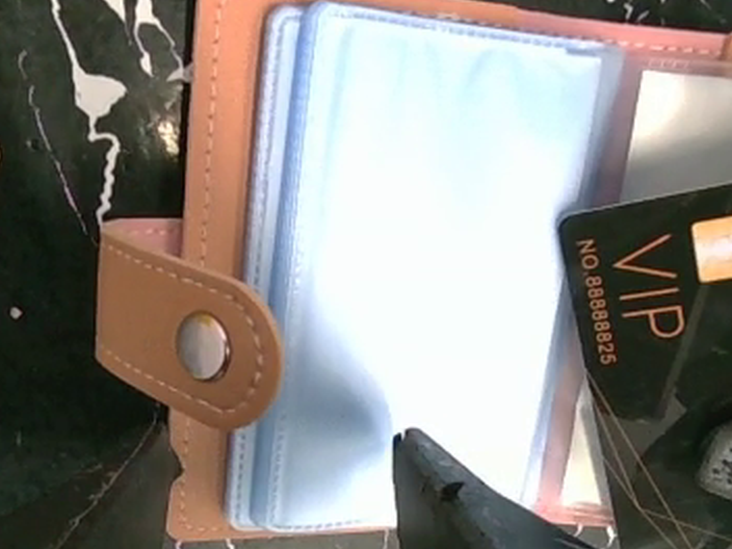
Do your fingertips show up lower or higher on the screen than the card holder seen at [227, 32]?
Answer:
lower
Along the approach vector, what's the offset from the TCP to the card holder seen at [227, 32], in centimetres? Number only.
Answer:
4.2
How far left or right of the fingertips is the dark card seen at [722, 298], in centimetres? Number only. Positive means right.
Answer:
8.0
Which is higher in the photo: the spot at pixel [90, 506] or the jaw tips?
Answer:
the jaw tips
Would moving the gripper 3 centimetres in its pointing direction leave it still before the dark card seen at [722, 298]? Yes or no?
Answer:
no
